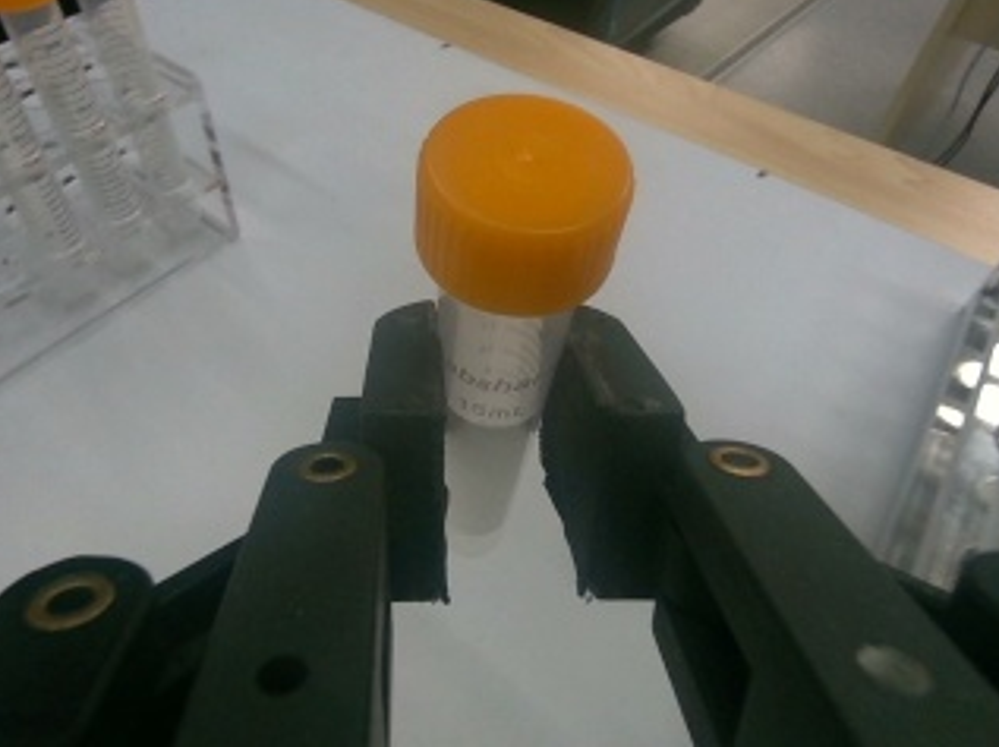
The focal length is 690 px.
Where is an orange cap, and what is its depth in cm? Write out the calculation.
Pixel: (524, 171)
Endpoints: (524, 96), (524, 313)
Size in pixels = 313 − 96 = 217 px
Real size ≈ 2.0 cm
Distance = focal length × real size / size in pixels = 690 × 2.0 / 217 = 6.4 cm
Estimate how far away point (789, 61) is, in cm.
181.5
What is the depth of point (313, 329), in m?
0.267
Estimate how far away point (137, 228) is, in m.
0.266
